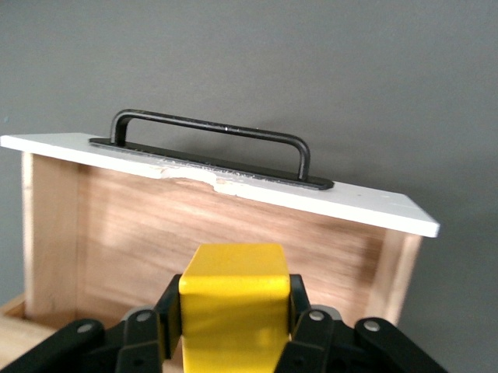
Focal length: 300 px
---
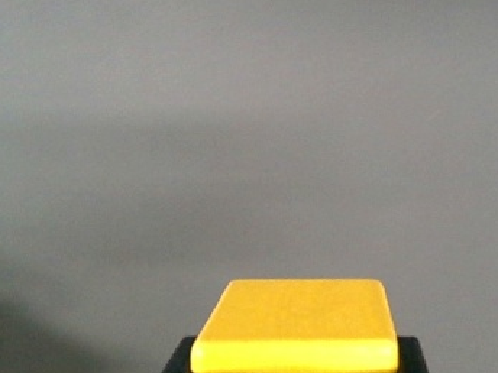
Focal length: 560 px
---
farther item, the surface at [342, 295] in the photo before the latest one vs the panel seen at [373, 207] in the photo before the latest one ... The surface at [342, 295] in the photo before the latest one.
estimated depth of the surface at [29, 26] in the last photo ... 484 mm.
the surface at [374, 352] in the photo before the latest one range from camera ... 98 mm.
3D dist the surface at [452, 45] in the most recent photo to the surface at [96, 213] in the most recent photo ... 338 mm.
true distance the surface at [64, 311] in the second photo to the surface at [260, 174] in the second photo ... 245 mm.
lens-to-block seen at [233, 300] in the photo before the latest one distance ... 134 mm.
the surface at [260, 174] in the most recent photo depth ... 475 mm.
